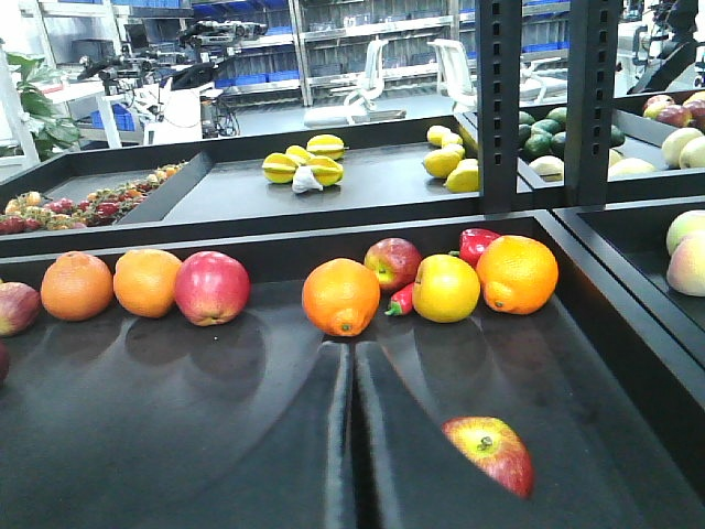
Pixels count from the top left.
Q: Before I do anything, I need to know how wide the orange @ (339, 295) is.
a: 5cm
b: 9cm
c: 6cm
A: b
Q: How far away from the viewer does the dark red apple @ (490, 452) sit?
a: 26cm
b: 54cm
c: 37cm
d: 18cm
A: c
Q: Between the dark red apple @ (490, 452) and the orange @ (339, 295), how far is it?
a: 97cm
b: 30cm
c: 54cm
d: 176cm
A: b
